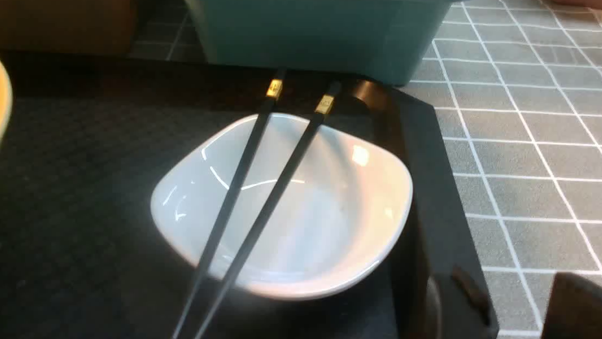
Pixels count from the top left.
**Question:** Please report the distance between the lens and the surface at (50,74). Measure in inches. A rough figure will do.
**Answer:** 16 inches

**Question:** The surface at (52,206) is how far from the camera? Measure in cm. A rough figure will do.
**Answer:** 30 centimetres

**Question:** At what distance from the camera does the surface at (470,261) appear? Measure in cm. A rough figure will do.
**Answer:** 23 centimetres

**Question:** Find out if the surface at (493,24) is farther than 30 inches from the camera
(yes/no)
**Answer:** no

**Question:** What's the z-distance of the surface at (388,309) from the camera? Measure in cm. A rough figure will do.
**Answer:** 25 centimetres

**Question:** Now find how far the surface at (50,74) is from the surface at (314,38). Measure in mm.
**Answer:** 208 millimetres

